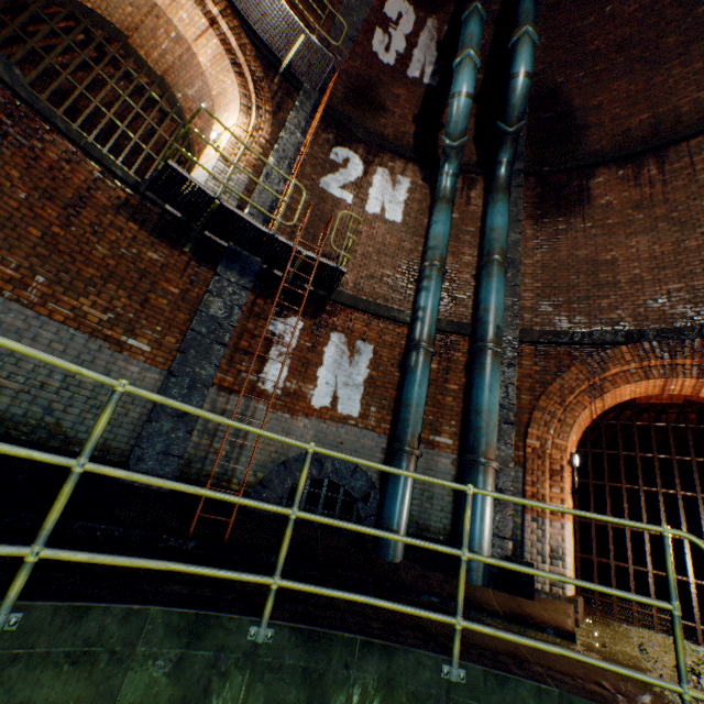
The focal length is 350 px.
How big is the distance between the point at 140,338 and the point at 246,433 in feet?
7.47

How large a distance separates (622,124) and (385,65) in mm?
6439

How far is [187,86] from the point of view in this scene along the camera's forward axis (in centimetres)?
896

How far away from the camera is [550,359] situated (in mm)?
6961

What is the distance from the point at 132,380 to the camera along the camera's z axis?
5.34 metres

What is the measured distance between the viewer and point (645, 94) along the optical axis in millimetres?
8672

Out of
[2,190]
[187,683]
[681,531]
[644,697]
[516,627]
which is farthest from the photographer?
[2,190]

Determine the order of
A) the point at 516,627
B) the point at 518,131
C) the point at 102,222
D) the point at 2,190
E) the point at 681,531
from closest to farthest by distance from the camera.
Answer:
the point at 681,531, the point at 516,627, the point at 2,190, the point at 102,222, the point at 518,131

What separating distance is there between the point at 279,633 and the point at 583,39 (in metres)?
14.4

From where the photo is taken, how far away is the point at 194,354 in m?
5.75

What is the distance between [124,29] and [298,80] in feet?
13.5

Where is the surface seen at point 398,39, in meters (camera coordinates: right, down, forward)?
(1.35, -9.01, 10.13)

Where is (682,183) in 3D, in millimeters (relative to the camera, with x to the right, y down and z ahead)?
(6926, -3538, 7375)

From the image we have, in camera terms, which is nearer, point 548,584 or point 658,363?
point 548,584

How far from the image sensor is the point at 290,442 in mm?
2838

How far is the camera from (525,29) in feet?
24.2

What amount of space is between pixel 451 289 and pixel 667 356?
13.2ft

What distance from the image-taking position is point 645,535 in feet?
23.6

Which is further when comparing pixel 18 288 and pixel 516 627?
pixel 18 288

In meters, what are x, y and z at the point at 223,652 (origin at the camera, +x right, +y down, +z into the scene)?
(-0.84, 1.97, 2.30)

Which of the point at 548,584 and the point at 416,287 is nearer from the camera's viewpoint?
the point at 548,584

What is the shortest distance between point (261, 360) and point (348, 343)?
5.87ft

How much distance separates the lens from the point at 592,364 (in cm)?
652
